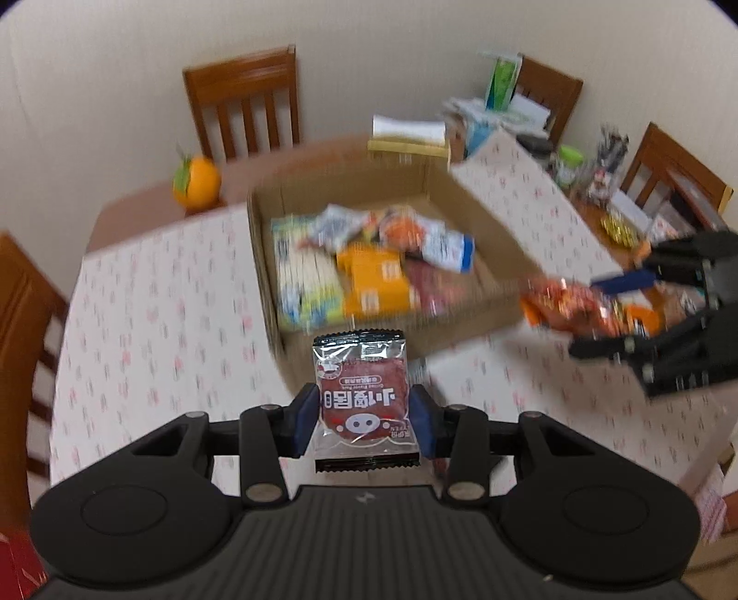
Input: closest to cam between the point at (127, 310) and the point at (443, 197)?
Output: the point at (127, 310)
Input: Which is further off, the point at (237, 121) or the point at (501, 207)?
Output: the point at (237, 121)
Input: Which is nearer to us in this shot, the point at (277, 135) or the point at (234, 369)?
Output: the point at (234, 369)
Input: what depth is the point at (476, 60) at
Output: roughly 115.8 cm
